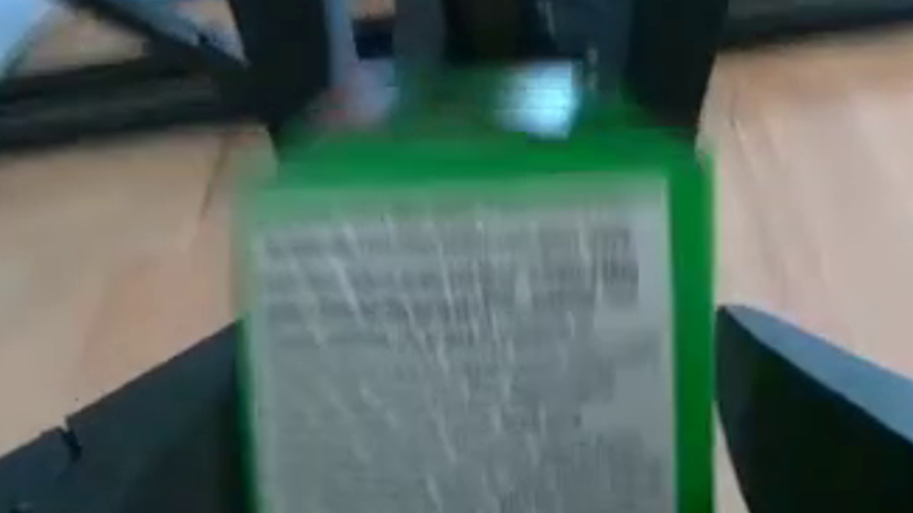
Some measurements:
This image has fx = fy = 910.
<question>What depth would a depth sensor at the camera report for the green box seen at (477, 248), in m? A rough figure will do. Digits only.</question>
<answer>0.08</answer>
